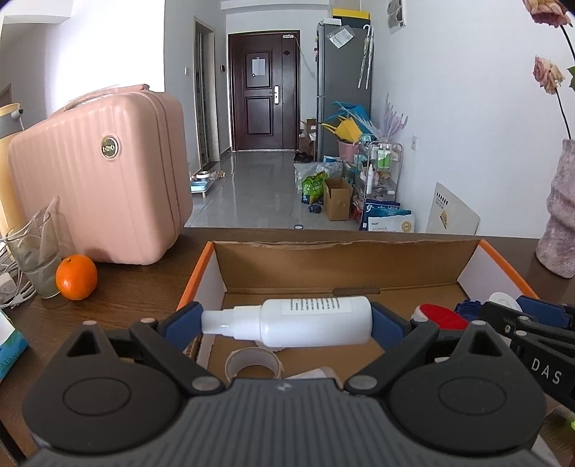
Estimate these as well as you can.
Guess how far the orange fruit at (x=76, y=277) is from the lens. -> The camera is separated from the orange fruit at (x=76, y=277) by 26.2 cm.
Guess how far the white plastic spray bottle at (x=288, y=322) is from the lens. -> The camera is separated from the white plastic spray bottle at (x=288, y=322) by 12.4 cm.
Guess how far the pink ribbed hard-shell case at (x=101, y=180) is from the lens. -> The camera is separated from the pink ribbed hard-shell case at (x=101, y=180) by 26.7 cm.
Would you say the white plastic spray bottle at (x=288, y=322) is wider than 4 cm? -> no
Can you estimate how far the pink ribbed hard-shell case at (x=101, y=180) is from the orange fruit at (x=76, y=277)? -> In the real scene, the orange fruit at (x=76, y=277) and the pink ribbed hard-shell case at (x=101, y=180) are separated by 12.7 cm, point to point.
